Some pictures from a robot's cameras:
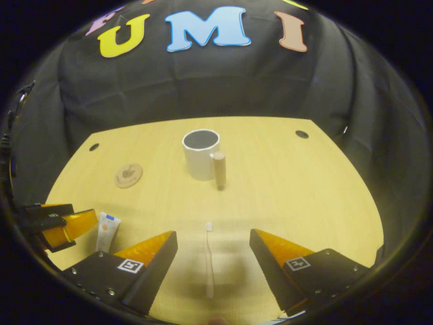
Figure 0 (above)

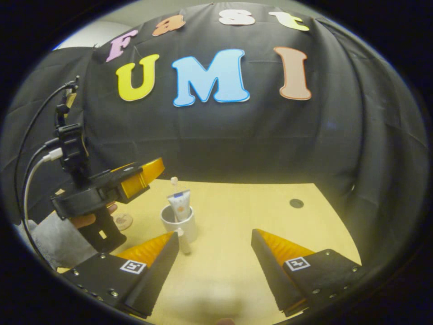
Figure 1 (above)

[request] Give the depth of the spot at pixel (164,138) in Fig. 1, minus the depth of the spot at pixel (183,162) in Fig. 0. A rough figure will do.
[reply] 295 millimetres
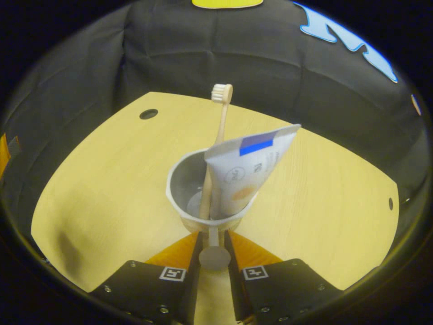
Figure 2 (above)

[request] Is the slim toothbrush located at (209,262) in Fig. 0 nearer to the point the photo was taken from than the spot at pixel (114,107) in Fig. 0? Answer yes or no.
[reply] yes
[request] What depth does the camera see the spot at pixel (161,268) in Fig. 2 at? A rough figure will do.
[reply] approx. 64 millimetres
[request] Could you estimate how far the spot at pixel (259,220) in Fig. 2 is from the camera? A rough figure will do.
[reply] approx. 257 millimetres
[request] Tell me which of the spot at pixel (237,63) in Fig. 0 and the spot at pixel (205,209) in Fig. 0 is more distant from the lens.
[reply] the spot at pixel (237,63) in Fig. 0
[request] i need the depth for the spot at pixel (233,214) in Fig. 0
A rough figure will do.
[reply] approx. 270 millimetres
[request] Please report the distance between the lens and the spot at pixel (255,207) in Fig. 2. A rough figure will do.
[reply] approx. 276 millimetres
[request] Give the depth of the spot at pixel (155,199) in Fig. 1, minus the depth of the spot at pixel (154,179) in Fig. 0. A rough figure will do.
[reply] 142 millimetres
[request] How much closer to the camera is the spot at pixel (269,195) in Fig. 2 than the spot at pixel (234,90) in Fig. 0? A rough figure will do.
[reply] 273 millimetres
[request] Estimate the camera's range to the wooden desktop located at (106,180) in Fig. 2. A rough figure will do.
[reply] approx. 287 millimetres
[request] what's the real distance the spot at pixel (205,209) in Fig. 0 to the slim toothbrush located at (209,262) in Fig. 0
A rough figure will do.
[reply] approx. 124 millimetres
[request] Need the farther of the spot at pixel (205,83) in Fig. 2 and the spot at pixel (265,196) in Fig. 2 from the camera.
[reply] the spot at pixel (205,83) in Fig. 2
